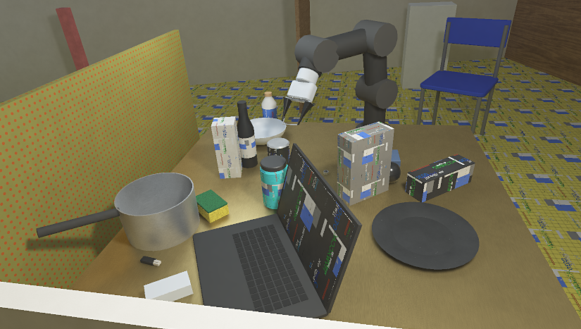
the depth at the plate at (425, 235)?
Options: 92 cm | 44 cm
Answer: 92 cm
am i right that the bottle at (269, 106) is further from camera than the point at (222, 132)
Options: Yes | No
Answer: Yes
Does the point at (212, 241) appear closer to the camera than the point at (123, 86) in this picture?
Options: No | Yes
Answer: Yes
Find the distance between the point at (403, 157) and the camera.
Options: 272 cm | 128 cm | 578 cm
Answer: 128 cm
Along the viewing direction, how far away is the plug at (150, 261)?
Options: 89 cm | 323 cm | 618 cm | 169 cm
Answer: 89 cm
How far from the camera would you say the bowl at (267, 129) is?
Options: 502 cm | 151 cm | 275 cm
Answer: 151 cm
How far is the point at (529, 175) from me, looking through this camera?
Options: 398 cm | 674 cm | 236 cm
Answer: 236 cm
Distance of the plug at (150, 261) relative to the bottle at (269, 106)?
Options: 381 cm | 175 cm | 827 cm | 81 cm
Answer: 81 cm
